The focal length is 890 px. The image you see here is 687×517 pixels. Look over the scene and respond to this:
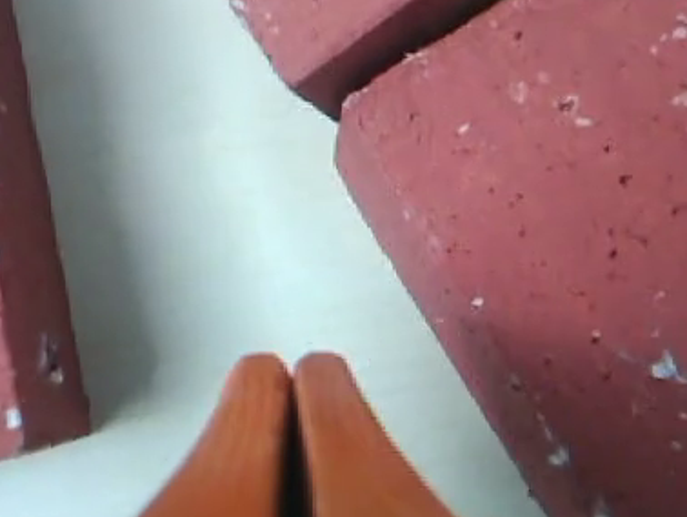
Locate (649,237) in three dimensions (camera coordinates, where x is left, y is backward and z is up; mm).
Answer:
(-48, -146, 4)

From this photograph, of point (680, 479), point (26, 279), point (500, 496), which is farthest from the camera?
point (500, 496)

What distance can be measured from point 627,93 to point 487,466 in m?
0.09

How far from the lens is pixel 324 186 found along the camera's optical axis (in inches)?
7.96

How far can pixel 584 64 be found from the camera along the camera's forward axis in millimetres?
151

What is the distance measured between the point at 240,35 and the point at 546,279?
102 millimetres

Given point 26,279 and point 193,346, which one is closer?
point 26,279

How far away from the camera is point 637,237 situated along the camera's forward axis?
146mm

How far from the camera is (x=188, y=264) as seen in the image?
0.20m

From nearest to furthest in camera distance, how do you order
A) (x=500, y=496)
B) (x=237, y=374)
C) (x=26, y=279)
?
(x=237, y=374), (x=26, y=279), (x=500, y=496)

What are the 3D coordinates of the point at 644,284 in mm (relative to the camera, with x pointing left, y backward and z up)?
(-46, -144, -4)

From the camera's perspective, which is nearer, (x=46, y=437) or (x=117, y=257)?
(x=46, y=437)

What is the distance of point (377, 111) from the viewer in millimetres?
148

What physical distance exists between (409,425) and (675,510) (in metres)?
0.07

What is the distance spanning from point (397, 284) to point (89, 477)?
7.7 centimetres

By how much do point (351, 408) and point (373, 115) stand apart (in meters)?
0.06

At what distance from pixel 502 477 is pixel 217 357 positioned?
0.07 meters

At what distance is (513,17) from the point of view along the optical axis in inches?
5.99

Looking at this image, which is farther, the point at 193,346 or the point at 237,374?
the point at 193,346

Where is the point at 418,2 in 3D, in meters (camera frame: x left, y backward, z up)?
(-0.013, -0.149, 0.043)

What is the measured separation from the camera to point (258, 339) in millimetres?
197

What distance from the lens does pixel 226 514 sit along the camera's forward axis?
80mm

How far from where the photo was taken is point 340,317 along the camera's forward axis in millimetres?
198
